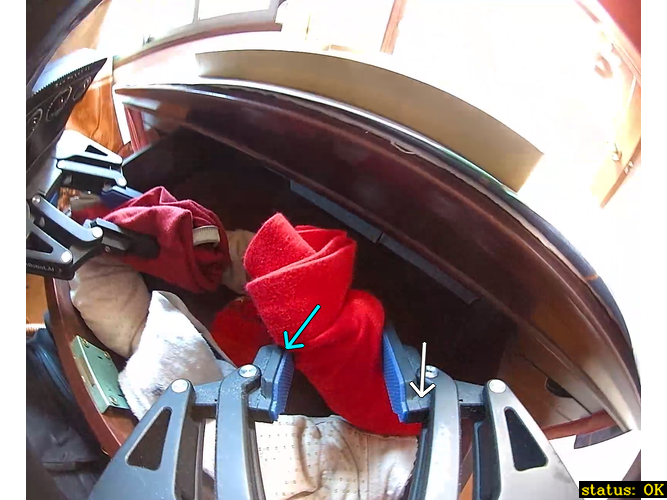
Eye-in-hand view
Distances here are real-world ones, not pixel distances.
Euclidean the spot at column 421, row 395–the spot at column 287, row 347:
5 centimetres
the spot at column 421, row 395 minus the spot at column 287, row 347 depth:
-2 centimetres
